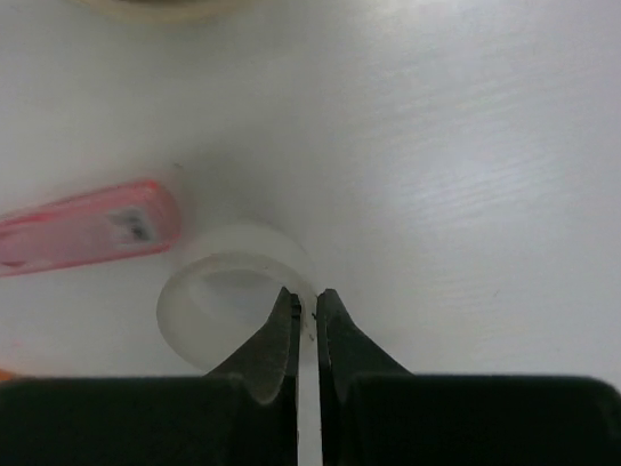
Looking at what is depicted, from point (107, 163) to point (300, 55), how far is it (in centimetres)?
7.7

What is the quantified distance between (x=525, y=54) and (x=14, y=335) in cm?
22.7

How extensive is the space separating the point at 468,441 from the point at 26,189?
177 millimetres

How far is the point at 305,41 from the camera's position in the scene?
141mm

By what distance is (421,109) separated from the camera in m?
0.150

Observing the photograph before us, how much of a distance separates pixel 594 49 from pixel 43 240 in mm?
197

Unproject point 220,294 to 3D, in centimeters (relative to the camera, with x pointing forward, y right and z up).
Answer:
(18.3, -3.6, -2.5)

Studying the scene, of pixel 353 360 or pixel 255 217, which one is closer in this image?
pixel 353 360

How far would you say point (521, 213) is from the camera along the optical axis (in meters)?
0.166

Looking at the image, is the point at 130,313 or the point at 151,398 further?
the point at 130,313

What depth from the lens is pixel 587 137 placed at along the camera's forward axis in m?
0.154

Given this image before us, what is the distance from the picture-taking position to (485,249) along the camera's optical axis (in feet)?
0.569

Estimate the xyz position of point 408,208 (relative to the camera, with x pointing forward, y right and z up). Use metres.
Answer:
(0.166, 0.036, 0.009)

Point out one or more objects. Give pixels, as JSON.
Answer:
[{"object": "small clear tape ring", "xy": [219, 295]}]

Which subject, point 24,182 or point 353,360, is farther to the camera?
point 24,182

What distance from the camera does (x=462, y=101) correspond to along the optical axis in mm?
148

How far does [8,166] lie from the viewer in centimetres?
15.9

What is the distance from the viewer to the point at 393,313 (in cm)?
18.6
